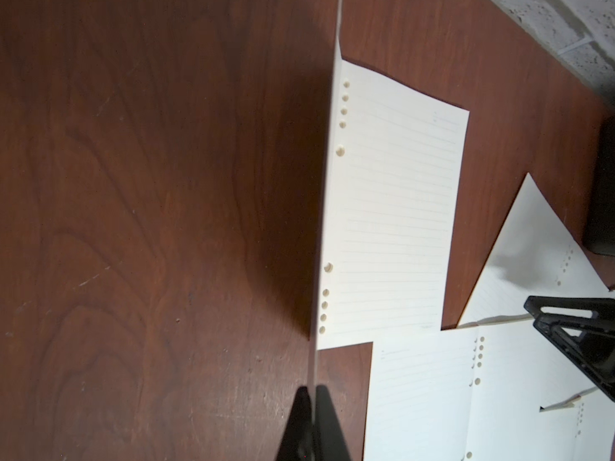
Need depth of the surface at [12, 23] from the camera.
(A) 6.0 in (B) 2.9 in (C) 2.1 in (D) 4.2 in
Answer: A
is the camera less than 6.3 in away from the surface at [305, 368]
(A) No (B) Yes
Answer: A
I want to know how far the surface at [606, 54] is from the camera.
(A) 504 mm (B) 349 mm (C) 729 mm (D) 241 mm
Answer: B
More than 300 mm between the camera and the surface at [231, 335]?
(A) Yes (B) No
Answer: B
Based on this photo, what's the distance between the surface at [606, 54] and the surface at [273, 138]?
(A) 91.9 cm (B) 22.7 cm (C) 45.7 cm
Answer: C
